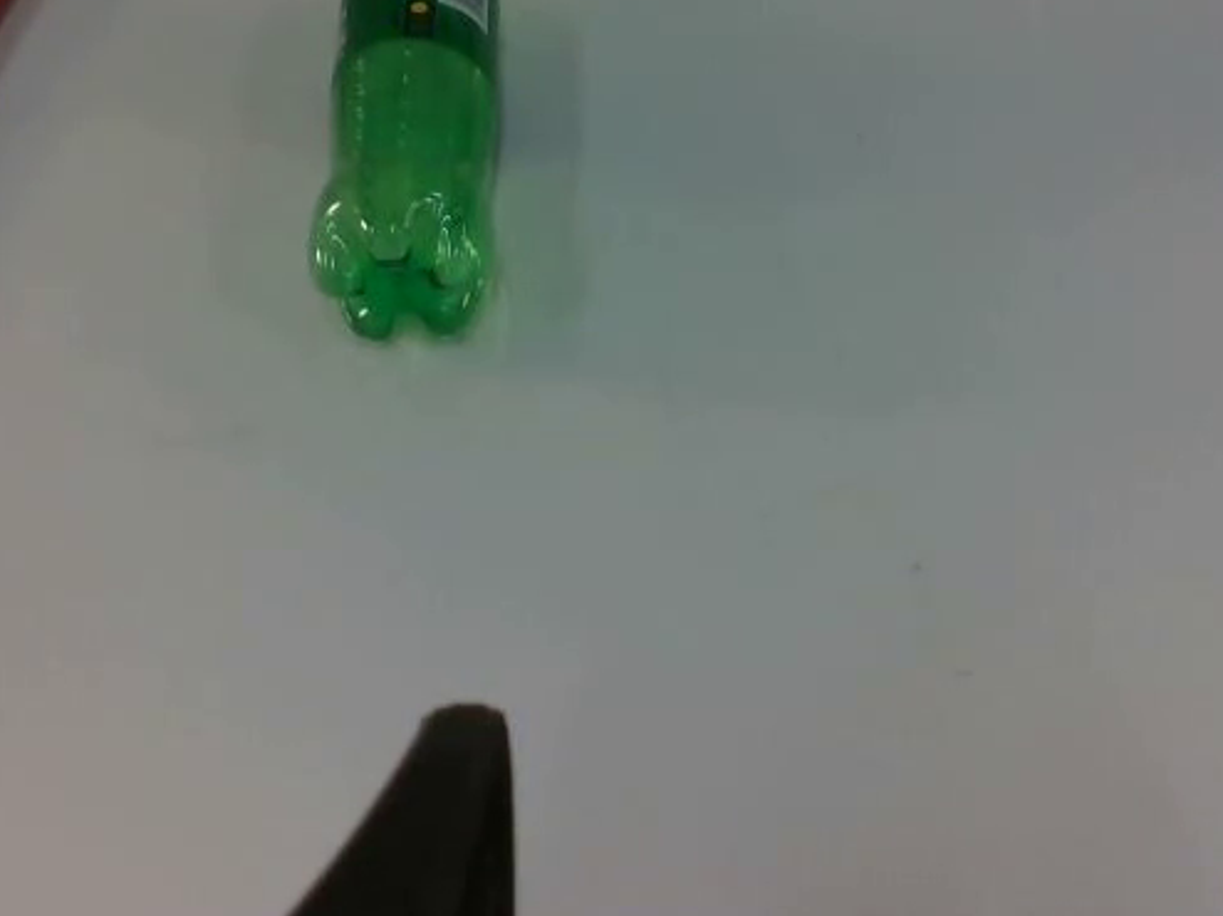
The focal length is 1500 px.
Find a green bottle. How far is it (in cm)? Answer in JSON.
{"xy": [399, 233], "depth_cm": 48.9}
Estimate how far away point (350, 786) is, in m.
0.414
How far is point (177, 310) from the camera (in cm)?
53.4
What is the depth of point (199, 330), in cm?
52.7
